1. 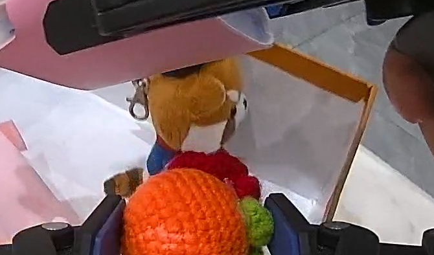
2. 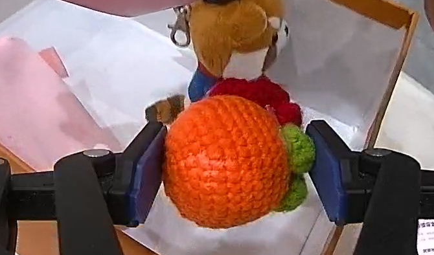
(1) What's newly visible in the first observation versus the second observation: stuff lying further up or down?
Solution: Up
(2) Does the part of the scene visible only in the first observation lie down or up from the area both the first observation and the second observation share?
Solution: Up
